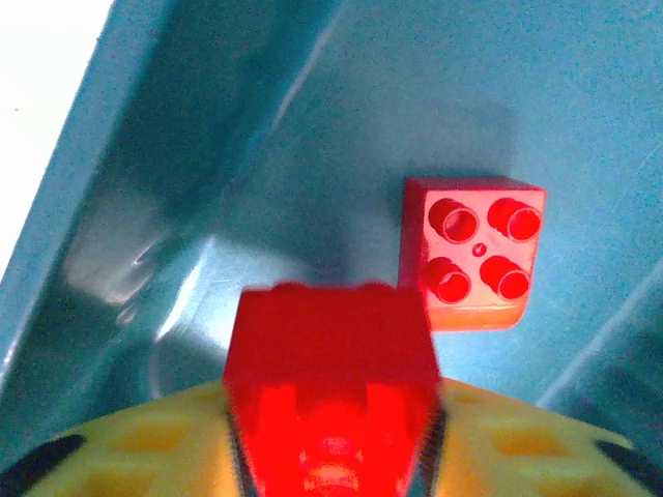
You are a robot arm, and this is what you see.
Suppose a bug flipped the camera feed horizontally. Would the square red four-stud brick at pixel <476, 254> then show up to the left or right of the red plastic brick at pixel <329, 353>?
Left

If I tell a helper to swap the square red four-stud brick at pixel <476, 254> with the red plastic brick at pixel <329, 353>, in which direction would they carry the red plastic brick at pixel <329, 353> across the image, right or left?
Right

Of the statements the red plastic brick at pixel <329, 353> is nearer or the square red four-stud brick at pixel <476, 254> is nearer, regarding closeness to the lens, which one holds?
The red plastic brick is nearer

